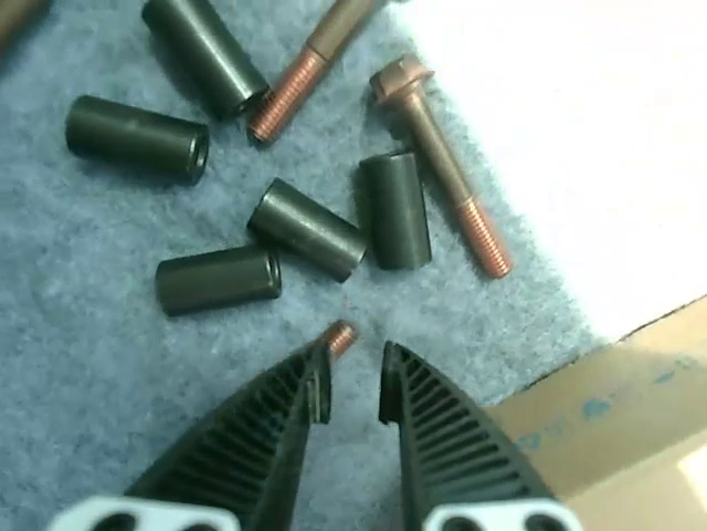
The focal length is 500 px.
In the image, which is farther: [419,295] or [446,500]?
[419,295]

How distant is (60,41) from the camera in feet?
0.47

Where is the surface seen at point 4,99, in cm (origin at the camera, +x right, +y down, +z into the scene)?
(-10.5, -4.8, 14.4)

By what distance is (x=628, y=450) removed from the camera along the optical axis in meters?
0.13

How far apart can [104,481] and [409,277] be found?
0.420ft

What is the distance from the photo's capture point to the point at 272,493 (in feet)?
0.27

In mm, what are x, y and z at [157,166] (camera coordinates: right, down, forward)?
(-58, -28, 140)

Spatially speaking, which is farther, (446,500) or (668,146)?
(668,146)

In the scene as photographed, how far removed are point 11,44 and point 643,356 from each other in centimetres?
21.3

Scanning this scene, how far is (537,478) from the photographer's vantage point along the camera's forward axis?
84 millimetres

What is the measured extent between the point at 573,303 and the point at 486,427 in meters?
0.10

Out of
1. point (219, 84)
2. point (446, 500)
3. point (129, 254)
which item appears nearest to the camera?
point (446, 500)

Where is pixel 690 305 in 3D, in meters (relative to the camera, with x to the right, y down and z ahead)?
(0.113, 0.014, 0.175)

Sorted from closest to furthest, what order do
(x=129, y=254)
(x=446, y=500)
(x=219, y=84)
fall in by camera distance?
(x=446, y=500) → (x=219, y=84) → (x=129, y=254)

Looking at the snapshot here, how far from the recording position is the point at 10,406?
16.5 cm

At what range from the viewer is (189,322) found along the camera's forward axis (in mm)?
164

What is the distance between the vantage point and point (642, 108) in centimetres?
16.3

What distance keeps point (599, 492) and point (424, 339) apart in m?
0.07

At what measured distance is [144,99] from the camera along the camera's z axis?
5.80 inches

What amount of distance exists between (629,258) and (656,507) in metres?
0.10

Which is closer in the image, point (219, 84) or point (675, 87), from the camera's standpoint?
point (219, 84)

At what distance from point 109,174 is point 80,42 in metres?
0.04

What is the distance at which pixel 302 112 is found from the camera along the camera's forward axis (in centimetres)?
15.2
